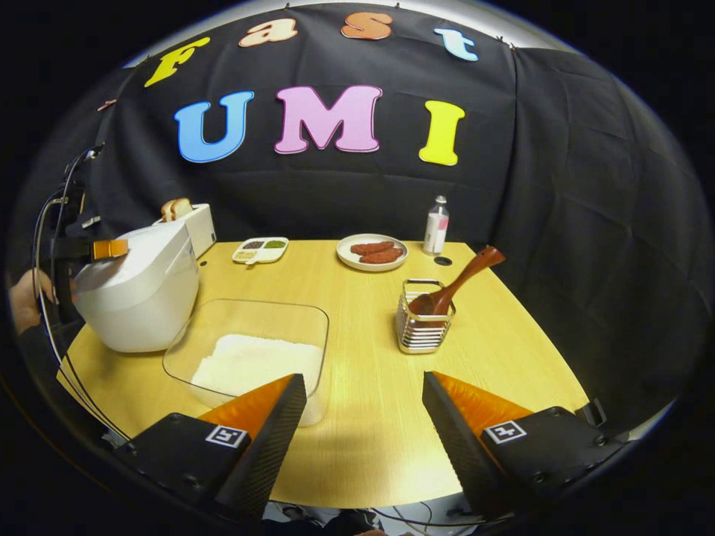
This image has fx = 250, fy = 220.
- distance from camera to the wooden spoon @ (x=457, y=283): 34.0 cm
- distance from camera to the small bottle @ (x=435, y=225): 66.0 cm
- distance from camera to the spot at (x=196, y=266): 44.4 cm
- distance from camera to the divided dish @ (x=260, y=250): 67.0 cm
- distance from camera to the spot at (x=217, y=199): 73.8 cm
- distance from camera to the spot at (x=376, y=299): 50.1 cm
